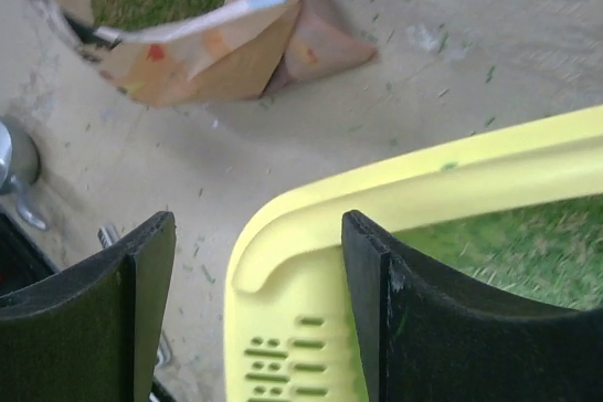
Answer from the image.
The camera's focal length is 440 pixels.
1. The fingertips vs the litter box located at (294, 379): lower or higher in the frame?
Higher.
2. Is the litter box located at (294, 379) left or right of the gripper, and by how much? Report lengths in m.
Right: 0.019 m.
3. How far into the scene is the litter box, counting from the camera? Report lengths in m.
0.229 m.
